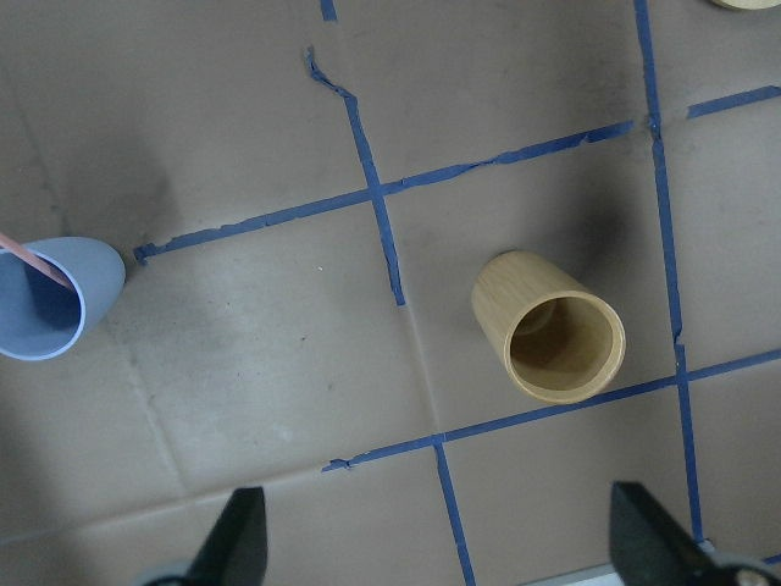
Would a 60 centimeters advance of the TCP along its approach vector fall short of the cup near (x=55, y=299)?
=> no
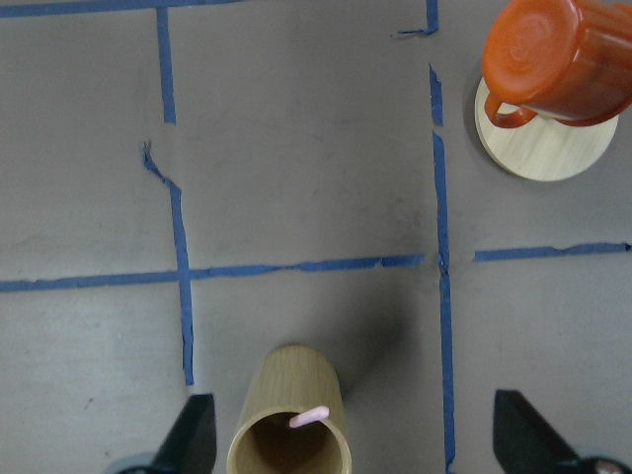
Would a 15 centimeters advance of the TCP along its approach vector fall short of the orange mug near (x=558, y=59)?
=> no
